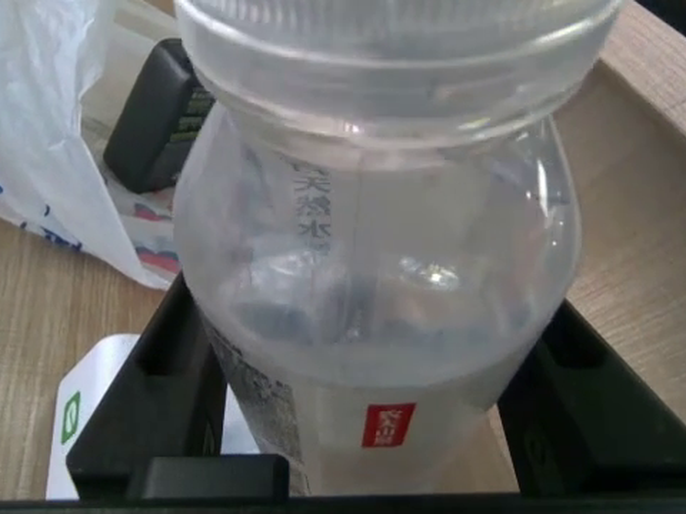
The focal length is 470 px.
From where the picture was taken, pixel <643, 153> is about 25 centimetres away.
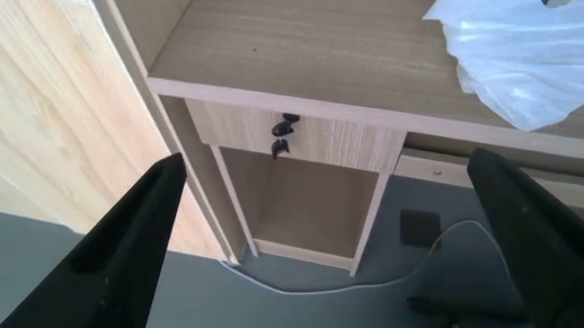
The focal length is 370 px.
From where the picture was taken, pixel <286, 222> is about 100 centimetres away.
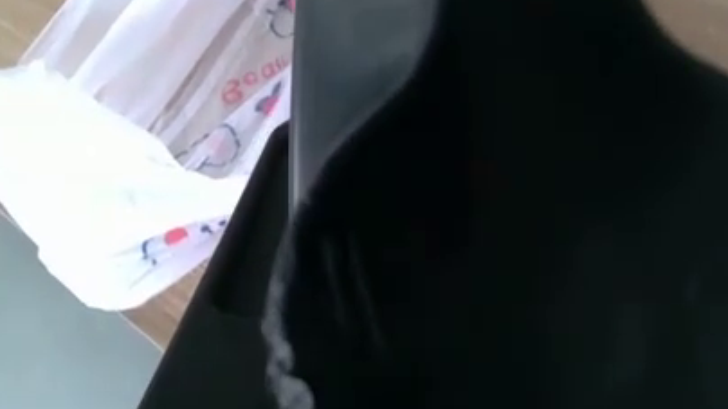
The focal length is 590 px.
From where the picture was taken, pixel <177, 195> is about 32 centimetres away.
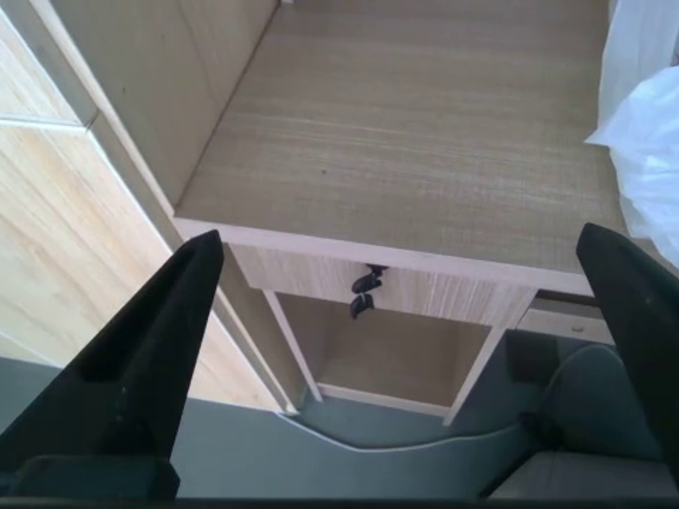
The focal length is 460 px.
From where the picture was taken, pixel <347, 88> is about 48 centimetres away.
